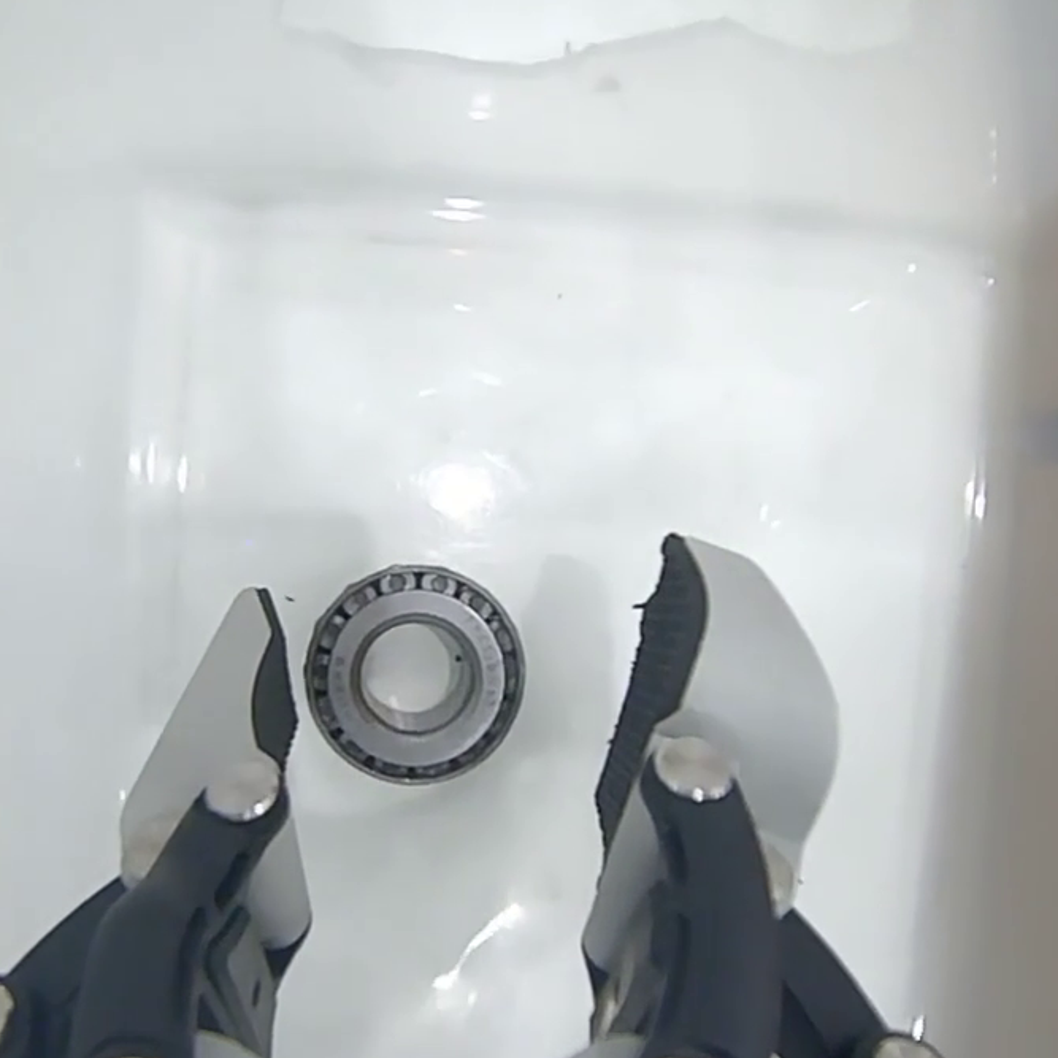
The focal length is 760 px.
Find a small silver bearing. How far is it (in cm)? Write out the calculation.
Location: (414, 665)
Edges: (415, 567), (415, 782)
Size in pixels = 782 - 567 = 215 px
Physical size ≈ 3.9 cm
Depth = focal length * physical size / size in pixels = 760 * 3.9 / 215 = 13.8 cm
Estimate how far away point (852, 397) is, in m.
0.145
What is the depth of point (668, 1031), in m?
0.061
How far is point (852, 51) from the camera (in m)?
0.141
